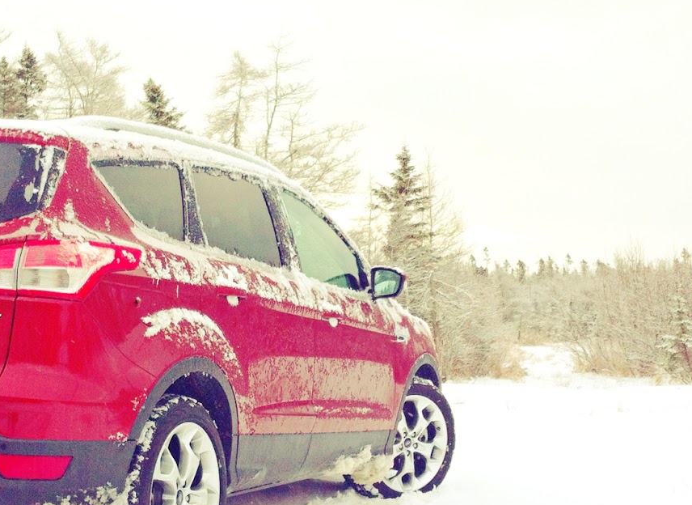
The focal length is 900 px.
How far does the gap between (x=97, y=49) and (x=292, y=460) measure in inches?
1381

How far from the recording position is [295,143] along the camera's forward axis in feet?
112

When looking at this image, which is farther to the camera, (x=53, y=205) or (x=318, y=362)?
(x=318, y=362)

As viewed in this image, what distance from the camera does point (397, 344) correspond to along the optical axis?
5631 mm

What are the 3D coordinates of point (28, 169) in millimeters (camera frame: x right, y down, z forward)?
(-1089, -285, 3030)

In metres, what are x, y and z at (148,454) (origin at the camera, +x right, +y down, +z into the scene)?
(-0.70, 0.72, 3.12)

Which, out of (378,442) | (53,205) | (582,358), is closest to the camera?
(53,205)

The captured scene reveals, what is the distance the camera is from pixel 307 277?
466 centimetres

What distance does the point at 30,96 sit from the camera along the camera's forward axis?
37.7 metres

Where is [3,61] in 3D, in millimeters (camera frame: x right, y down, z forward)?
(-14710, -8211, 38136)

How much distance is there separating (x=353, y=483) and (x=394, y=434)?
1.74 feet

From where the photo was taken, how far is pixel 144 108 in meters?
36.1

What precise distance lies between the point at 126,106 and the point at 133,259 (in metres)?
36.1

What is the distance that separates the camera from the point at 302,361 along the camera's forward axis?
14.2ft

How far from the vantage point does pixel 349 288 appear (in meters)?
5.18

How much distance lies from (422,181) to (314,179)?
646cm

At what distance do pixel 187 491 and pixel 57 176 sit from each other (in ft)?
4.31

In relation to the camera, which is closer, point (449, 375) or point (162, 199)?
point (162, 199)

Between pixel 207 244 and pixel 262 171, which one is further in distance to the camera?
pixel 262 171

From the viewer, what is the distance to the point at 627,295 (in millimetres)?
43226

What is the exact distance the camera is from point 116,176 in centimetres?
334

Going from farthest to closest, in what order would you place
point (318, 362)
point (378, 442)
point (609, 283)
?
point (609, 283)
point (378, 442)
point (318, 362)

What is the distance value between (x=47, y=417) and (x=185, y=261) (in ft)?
2.96
